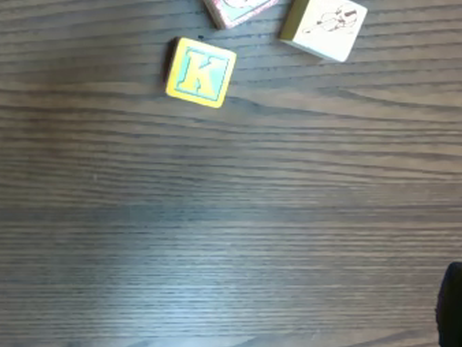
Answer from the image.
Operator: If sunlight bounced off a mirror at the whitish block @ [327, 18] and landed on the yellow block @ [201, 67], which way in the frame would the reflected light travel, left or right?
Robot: Left.
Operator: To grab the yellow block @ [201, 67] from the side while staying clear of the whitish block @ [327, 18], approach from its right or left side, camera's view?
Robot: Left.
